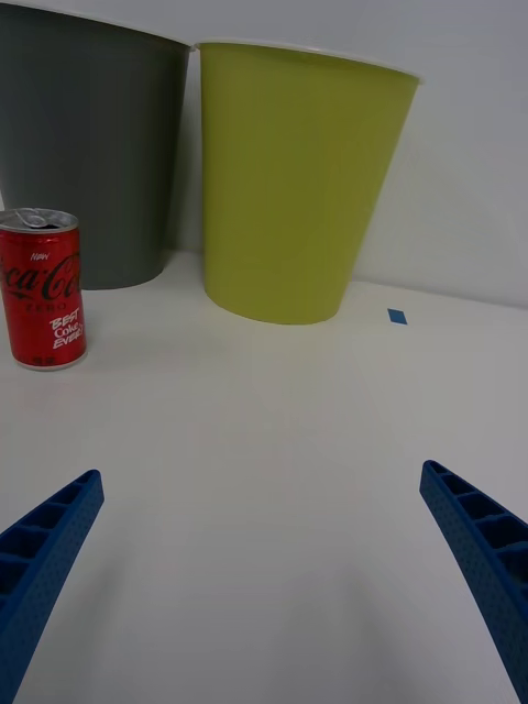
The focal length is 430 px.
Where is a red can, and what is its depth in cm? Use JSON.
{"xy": [39, 262], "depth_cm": 27.1}
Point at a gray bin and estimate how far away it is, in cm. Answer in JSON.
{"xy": [99, 125], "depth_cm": 36.2}
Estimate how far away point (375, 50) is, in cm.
46.4
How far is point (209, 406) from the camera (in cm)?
30.8
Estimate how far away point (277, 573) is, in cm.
20.5
